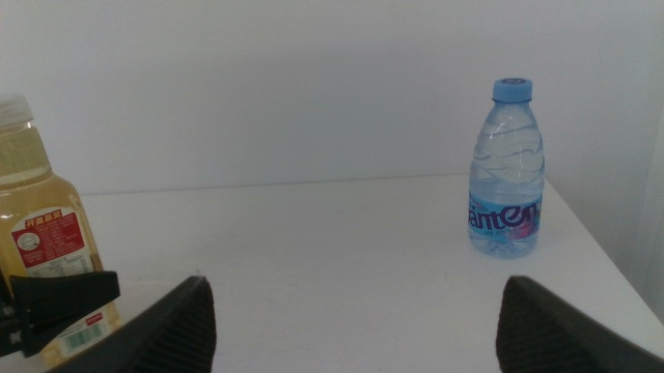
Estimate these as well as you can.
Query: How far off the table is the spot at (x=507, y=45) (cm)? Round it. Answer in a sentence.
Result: It's 17 cm up.
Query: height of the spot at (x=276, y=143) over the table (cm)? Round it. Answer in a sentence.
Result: It's 6 cm up.
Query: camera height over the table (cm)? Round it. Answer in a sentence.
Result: The camera is at 26 cm.
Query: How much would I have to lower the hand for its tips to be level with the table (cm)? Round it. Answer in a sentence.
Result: I'd estimate 18 cm.
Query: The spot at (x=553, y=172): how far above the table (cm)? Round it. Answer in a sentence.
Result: It's 0 cm up.
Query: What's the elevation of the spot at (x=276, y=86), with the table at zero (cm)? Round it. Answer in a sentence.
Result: Its height is 14 cm.
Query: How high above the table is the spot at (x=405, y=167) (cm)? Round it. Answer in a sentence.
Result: Its height is 2 cm.
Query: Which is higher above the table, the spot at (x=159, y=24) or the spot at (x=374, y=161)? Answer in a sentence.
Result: The spot at (x=159, y=24) is higher.
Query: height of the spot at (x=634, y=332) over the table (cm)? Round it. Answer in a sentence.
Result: It's 0 cm up.
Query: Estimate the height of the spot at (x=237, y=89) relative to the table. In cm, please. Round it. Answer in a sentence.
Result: Its height is 14 cm.
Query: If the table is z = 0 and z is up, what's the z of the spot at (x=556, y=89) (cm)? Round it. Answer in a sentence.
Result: It's 11 cm up.
